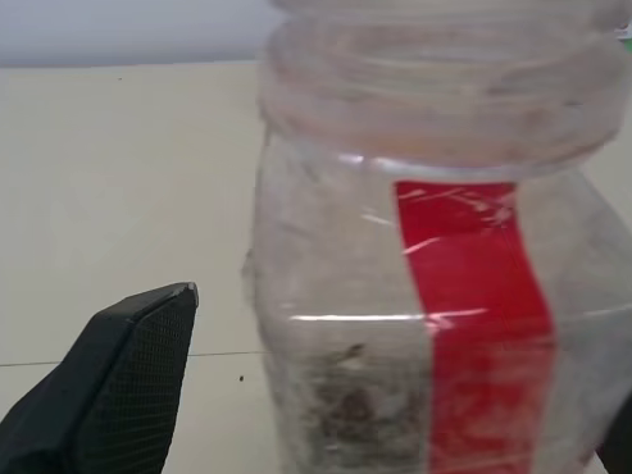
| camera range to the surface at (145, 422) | 3 in |
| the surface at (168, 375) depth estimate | 3 in |
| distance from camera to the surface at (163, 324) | 3 in |
